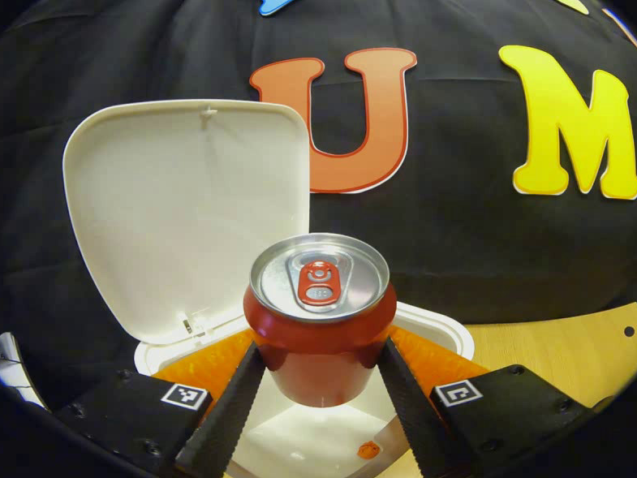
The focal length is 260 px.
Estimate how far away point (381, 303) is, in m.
0.096
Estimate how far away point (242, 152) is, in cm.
17.5
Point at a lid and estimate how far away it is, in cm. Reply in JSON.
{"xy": [318, 277], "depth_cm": 9.8}
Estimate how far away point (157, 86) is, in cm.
45.2
